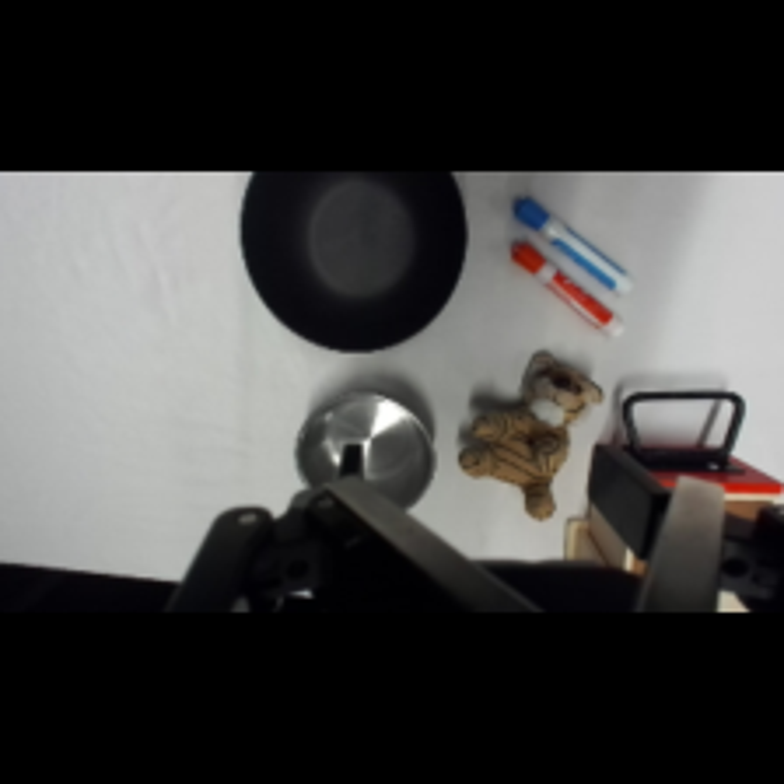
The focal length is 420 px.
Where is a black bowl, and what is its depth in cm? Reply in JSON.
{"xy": [355, 257], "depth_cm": 38.9}
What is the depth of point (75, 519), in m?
0.514
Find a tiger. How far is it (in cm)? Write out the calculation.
Location: (530, 432)
Opposite edges: (502, 482), (553, 359)
Apparent span = √((553 − 502)² + (482 − 359)²) = 133 px
Actual span ≈ 12.6 cm
Depth = focal length × actual span / apparent span = 420 × 12.6 / 133 = 39.8 cm
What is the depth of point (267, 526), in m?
0.102
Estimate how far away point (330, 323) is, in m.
0.379
